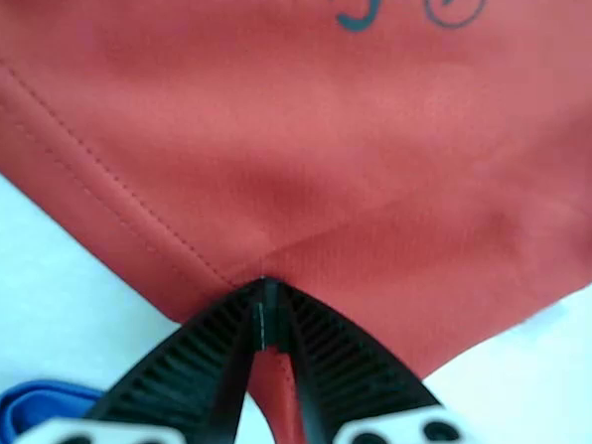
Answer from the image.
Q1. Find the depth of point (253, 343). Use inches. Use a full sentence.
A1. In camera coordinates, point (253, 343) has a depth of 4.6 inches.

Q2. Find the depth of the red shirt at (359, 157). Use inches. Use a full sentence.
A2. In camera coordinates, the red shirt at (359, 157) has a depth of 5.1 inches.

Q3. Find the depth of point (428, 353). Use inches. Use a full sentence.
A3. In camera coordinates, point (428, 353) has a depth of 5.9 inches.

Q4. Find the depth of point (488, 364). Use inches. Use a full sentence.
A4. In camera coordinates, point (488, 364) has a depth of 6.4 inches.

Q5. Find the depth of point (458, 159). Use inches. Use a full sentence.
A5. In camera coordinates, point (458, 159) has a depth of 5.4 inches.

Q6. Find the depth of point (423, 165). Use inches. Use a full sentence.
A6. In camera coordinates, point (423, 165) has a depth of 5.3 inches.

